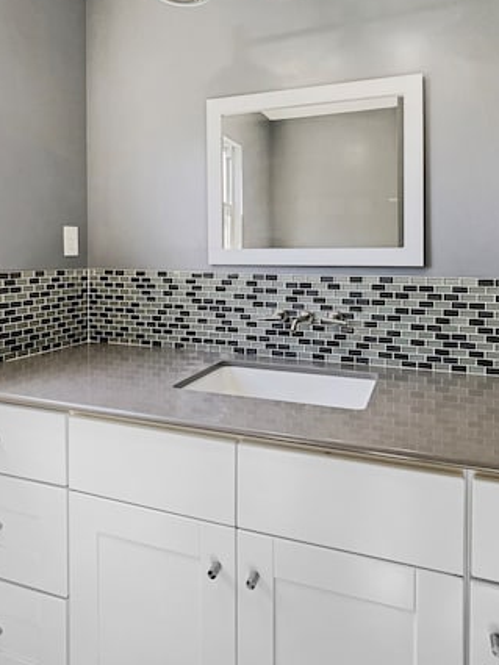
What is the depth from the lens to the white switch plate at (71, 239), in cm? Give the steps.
Edges: (70, 225), (71, 257)
Real span parallel to the image plane ≈ 12.1 cm
Span in pixels = sqrt((71 - 70)^2 + (257 - 225)^2) = 32 px
Focal length ≈ 490 px
Depth = focal length * real span / span in pixels = 490 * 12.1 / 32 = 185.3 cm
